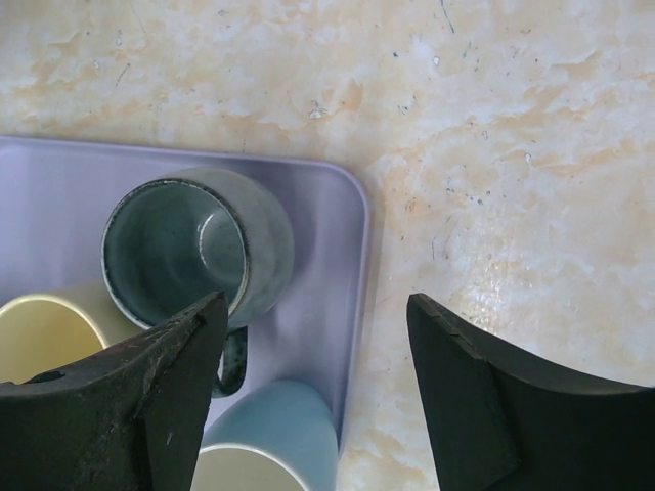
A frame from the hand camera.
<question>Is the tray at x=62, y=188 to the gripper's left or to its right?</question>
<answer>The answer is left.</answer>
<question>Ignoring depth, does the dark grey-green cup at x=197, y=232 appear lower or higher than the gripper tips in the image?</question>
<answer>The dark grey-green cup at x=197, y=232 is higher in the image.</answer>
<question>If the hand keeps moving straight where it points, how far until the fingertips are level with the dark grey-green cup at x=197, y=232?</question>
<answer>About 10.7 cm, forward only.</answer>
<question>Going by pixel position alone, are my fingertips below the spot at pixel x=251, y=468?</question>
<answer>No.</answer>
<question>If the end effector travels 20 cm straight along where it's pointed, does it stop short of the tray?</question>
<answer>no</answer>
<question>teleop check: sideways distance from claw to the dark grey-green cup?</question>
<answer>About 8.6 cm left.</answer>
